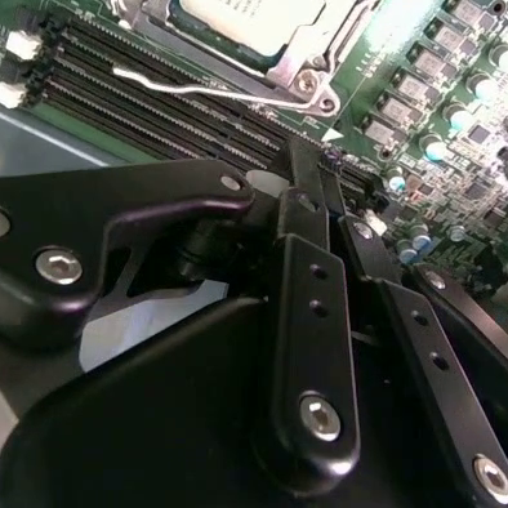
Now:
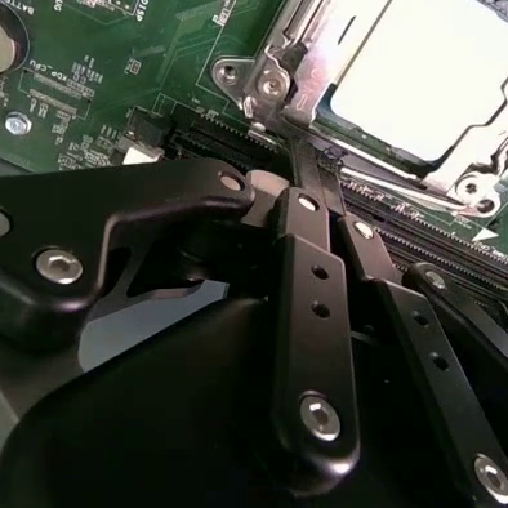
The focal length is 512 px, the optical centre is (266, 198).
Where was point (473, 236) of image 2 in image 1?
[322, 136]
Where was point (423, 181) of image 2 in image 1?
[268, 78]
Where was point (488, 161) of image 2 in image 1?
[320, 60]
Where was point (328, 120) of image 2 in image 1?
[180, 18]
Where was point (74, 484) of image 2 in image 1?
on the gripper
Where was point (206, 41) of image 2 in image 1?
out of view
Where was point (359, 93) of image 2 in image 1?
out of view
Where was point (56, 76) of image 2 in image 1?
out of view
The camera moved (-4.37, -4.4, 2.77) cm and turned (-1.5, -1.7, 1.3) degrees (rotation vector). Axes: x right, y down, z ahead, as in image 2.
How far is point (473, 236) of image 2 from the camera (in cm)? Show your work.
Match in image 1: (322, 136)
Lens distortion: small
Corrected for the turn = (322, 136) rotated by (1.5, 1.7, -1.3) degrees = (336, 121)
Disparity in x = 336 - 473 = -137 px
Pixels from centre = 336 - 266 = 70 px
Depth = (focal length * move right - pixels from centre * move ahead) / disparity = (512 * (-4.37) - 70 * 2.77) / (-137) = (-2237.44 - 193.9) / (-137) = -2431.34 / (-137) = 17.7 cm
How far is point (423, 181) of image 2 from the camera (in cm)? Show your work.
Match in image 1: (268, 78)
Lens distortion: small
Corrected for the turn = (268, 78) rotated by (1.5, 1.7, -1.3) degrees = (280, 64)
Disparity in x = 280 - 423 = -143 px
Pixels from centre = 280 - 266 = 14 px
Depth = (focal length * move right - pixels from centre * move ahead) / disparity = (512 * (-4.37) - 14 * 2.77) / (-143) = (-2237.44 - 38.78) / (-143) = -2276.22 / (-143) = 15.9 cm
